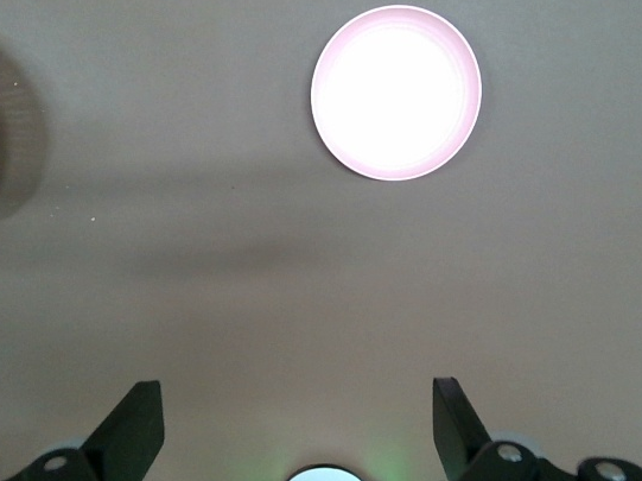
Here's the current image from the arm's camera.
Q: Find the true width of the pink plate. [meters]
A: 0.196m
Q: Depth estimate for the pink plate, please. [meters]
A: 0.535m
